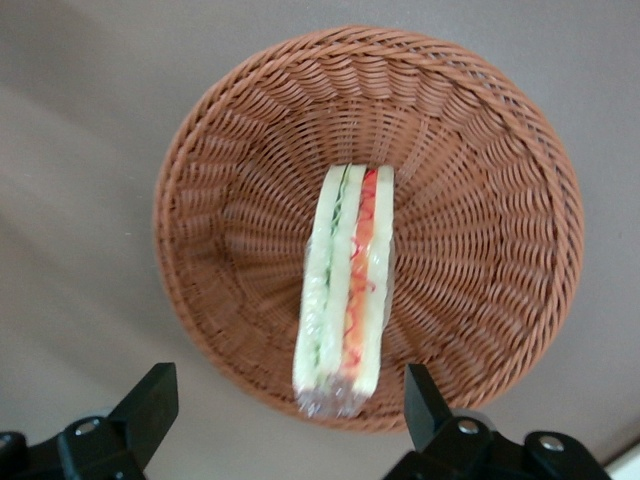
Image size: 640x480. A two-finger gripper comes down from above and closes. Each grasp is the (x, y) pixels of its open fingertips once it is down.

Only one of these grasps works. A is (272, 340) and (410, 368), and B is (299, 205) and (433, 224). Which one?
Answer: A

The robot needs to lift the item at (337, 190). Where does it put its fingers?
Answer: [[289, 287], [408, 292]]

